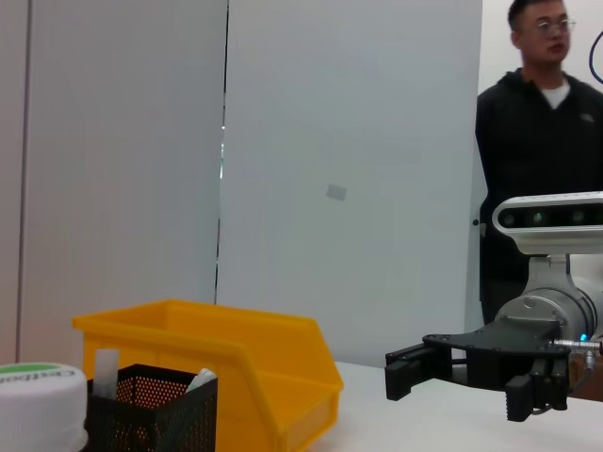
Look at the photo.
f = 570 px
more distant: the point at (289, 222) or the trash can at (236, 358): the point at (289, 222)
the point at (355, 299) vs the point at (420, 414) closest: the point at (420, 414)
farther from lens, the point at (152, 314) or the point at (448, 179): the point at (448, 179)
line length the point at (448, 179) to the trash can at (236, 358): 53 cm
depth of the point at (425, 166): 88 cm
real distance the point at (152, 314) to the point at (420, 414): 33 cm
